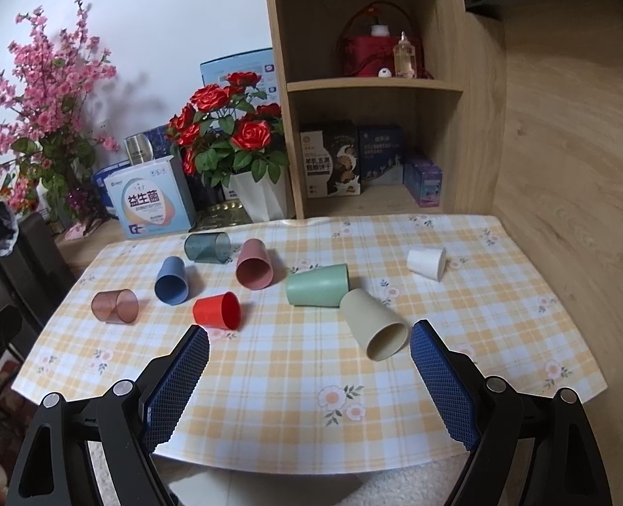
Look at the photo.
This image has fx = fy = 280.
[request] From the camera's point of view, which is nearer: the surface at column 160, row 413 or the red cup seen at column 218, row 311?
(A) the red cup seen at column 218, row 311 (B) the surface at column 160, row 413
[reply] B
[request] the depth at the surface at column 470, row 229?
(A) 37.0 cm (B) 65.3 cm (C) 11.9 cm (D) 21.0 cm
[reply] B
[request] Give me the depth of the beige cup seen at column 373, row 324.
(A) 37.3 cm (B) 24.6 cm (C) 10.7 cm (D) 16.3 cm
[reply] A
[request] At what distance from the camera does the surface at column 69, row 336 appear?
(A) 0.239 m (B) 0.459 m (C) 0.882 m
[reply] B
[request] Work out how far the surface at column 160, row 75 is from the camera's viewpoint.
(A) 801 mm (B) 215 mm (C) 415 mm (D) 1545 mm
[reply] A
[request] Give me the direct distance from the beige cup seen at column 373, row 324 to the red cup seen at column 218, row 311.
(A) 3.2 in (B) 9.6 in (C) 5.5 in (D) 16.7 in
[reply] B
